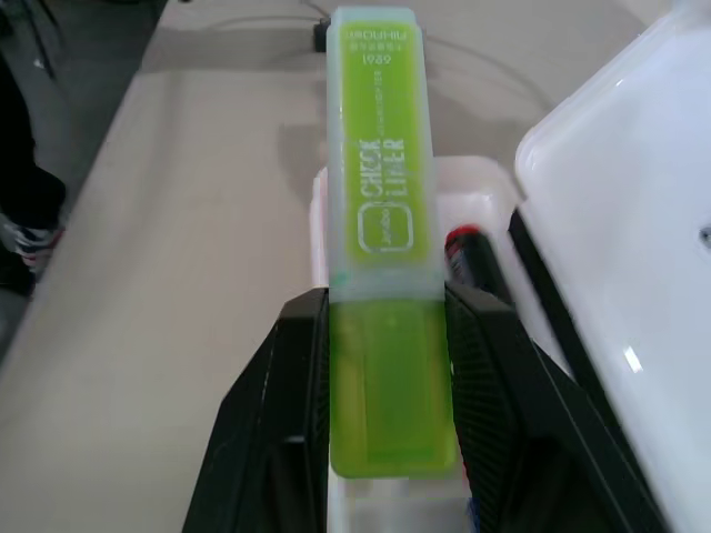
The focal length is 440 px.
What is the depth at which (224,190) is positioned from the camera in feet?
0.731

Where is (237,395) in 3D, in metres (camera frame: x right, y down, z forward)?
(-0.017, 0.019, 0.065)

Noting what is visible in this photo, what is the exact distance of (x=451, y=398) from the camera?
0.089 meters

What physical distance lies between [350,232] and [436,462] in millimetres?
50

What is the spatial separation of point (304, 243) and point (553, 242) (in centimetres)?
10.4

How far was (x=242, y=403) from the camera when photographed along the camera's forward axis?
0.210ft

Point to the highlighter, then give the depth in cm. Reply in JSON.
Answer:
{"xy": [380, 267], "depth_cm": 9.4}

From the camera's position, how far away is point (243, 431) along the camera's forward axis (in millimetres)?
60

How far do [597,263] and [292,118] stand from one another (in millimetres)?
183

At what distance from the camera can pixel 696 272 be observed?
0.125 meters

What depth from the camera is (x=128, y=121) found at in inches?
10.21

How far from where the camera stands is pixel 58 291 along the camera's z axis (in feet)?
0.610

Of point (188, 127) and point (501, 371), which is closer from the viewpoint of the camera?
point (501, 371)

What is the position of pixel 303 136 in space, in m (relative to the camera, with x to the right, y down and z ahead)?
(-0.026, -0.074, 0.249)

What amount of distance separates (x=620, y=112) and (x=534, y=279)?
0.222 ft

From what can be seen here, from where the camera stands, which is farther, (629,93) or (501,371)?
(629,93)

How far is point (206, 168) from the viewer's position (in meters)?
0.233

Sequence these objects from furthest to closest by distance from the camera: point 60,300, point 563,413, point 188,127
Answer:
1. point 188,127
2. point 60,300
3. point 563,413
